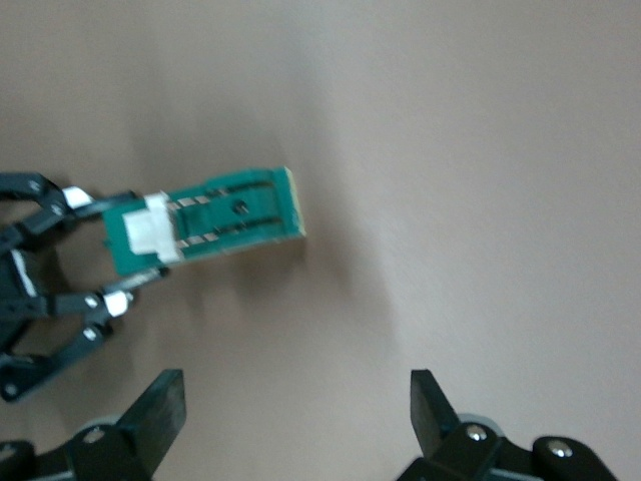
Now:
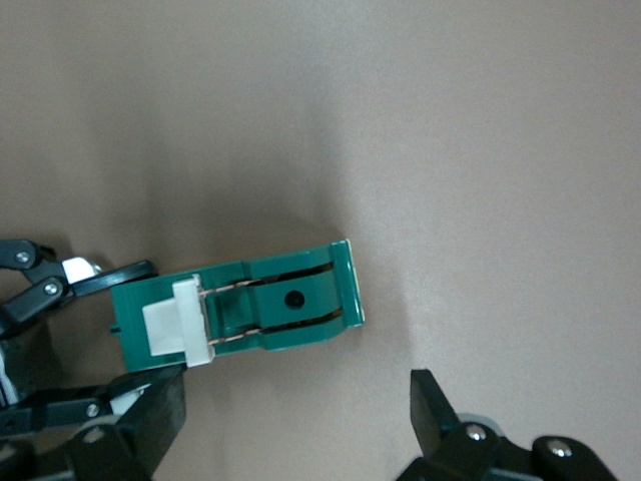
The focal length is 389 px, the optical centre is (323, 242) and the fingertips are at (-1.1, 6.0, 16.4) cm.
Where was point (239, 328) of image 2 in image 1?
[201, 234]
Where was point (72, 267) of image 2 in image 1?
[71, 194]
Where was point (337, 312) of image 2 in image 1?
[276, 219]
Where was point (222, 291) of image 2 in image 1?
[187, 205]
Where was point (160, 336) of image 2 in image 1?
[139, 240]
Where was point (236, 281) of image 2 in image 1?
[195, 195]
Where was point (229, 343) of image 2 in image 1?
[193, 247]
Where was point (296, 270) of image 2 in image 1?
[240, 183]
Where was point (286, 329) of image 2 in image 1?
[235, 230]
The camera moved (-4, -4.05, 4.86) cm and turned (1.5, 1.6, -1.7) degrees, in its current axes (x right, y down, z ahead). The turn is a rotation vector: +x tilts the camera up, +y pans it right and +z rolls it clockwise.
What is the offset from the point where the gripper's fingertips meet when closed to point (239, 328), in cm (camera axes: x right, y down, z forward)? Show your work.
In image 1: (201, 234)
Lens distortion: small
With the camera's turn undone = (201, 234) rotated by (-1.5, -1.6, 1.7) degrees = (189, 240)
Disparity in y = 240 - 328 = -88 px
Pixels from centre = 240 - 242 = -2 px
Depth = (focal length * move down - pixels from centre * move ahead) / disparity = (389 * (-4.05) - (-2) * 4.86) / (-88) = (-1575.45 - (-9.72)) / (-88) = -1565.73 / (-88) = 17.8 cm
Right of the camera = (x - centre x) * depth / focal length = (239 - 323) * 17.8 / 389 = -3.8 cm
Down from the camera = (y - centre y) * depth / focal length = (328 - 242) * 17.8 / 389 = 3.9 cm
Offset = (right, down, depth) - fingertips = (-3.8, 3.9, 17.8) - (-1.1, 6.0, 16.4) = (-2.7, -2.1, 1.4) cm
If I closed now, would that point be between the fingertips? no
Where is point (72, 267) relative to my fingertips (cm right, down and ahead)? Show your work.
In image 1: (71, 194)
Lens distortion: small
With the camera's turn undone = (71, 194) rotated by (-1.5, -1.6, 1.7) degrees = (58, 196)
Disparity in y = 196 - 267 = -71 px
Pixels from centre = 196 - 242 = -46 px
Depth = (focal length * move down - pixels from centre * move ahead) / disparity = (389 * (-4.05) - (-46) * 4.86) / (-71) = (-1575.45 - (-223.56)) / (-71) = -1351.89 / (-71) = 19.0 cm
Right of the camera = (x - centre x) * depth / focal length = (72 - 323) * 19.0 / 389 = -12.3 cm
Down from the camera = (y - centre y) * depth / focal length = (267 - 242) * 19.0 / 389 = 1.2 cm
Offset = (right, down, depth) - fingertips = (-12.3, 1.2, 19.0) - (-1.1, 6.0, 16.4) = (-11.2, -4.8, 2.6) cm
If I closed now, would that point be between the fingertips? no
